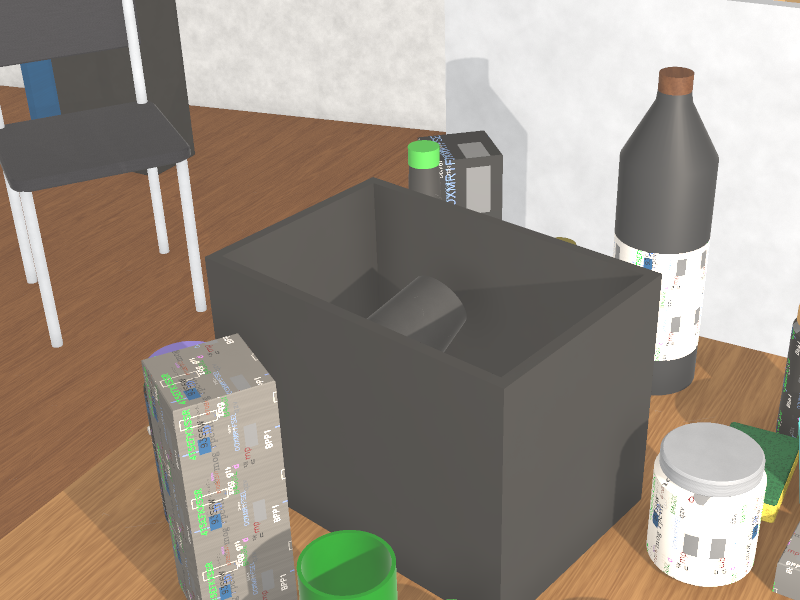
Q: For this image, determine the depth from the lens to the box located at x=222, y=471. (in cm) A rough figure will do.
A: approximately 79 centimeters
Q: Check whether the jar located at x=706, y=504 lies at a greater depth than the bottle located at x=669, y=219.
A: no
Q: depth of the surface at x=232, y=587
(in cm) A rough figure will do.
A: approximately 85 centimeters
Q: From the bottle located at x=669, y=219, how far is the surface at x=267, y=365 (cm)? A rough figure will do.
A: approximately 38 centimeters
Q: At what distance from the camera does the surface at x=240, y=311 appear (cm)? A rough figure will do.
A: approximately 92 centimeters
